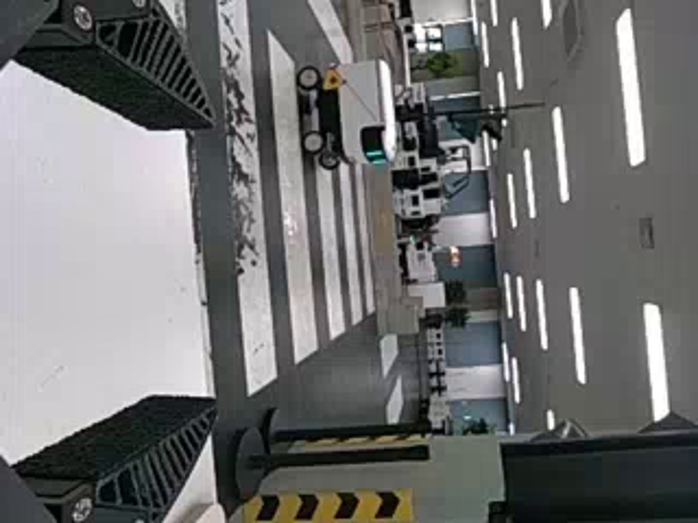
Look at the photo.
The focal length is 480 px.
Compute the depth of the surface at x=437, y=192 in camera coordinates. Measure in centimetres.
Maybe 971.9 cm.
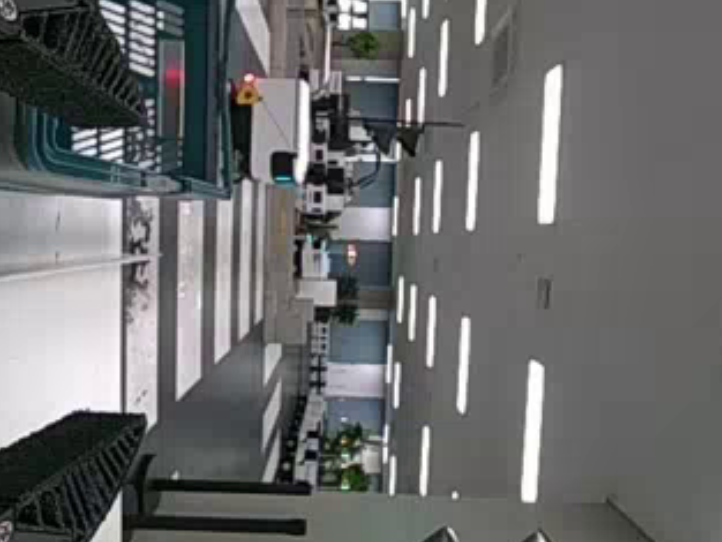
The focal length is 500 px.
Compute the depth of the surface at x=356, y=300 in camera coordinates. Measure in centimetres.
Maybe 1281.7 cm.
